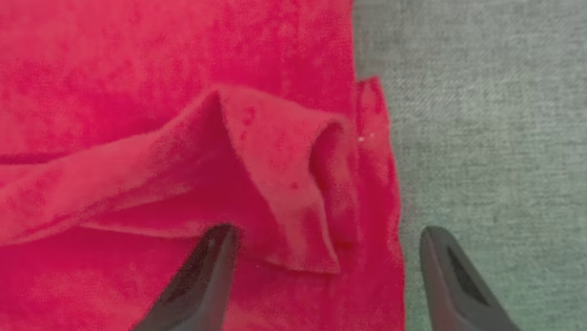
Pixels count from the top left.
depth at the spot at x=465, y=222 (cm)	11.3
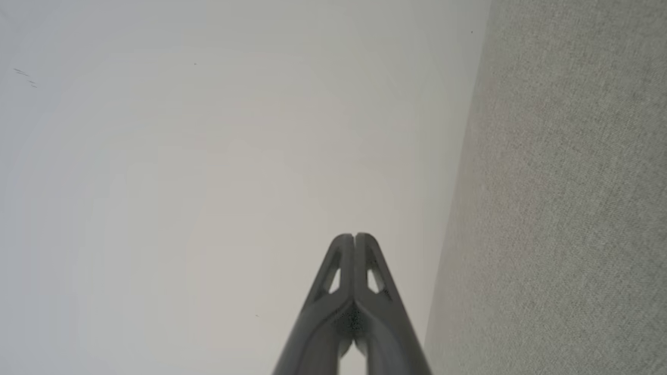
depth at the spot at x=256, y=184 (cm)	68.2
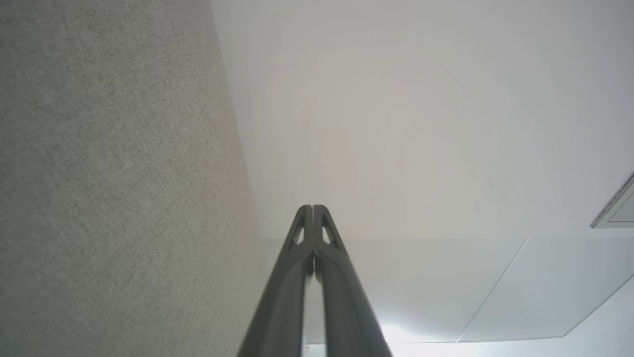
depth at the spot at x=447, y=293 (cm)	97.4
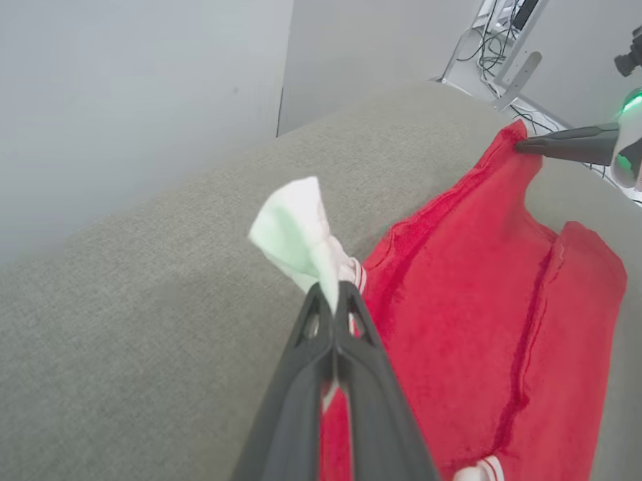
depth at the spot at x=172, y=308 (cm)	25.6
